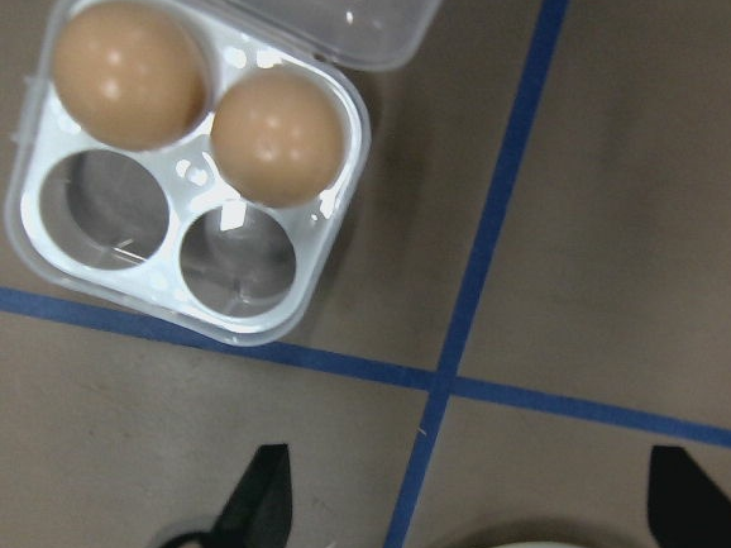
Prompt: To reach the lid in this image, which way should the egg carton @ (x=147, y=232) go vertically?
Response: up

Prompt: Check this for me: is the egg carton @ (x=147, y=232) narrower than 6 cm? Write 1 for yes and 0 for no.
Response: 0

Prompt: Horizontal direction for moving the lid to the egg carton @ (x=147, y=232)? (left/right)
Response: left

